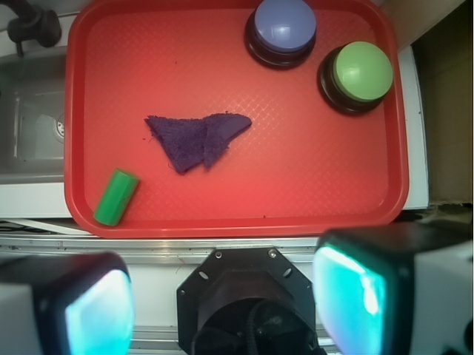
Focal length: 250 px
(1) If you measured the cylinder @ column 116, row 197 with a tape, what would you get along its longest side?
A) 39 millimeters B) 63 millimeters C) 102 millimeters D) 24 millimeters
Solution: B) 63 millimeters
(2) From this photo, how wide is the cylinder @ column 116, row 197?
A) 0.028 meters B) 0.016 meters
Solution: A) 0.028 meters
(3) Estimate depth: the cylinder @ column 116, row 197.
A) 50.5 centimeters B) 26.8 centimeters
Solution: B) 26.8 centimeters
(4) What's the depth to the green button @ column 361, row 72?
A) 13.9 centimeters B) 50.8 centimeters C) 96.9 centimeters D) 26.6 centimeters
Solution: D) 26.6 centimeters
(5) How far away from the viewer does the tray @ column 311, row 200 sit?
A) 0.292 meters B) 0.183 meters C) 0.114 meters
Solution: A) 0.292 meters
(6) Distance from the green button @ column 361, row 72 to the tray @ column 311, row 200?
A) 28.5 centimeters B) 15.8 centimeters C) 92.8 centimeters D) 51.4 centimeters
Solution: B) 15.8 centimeters
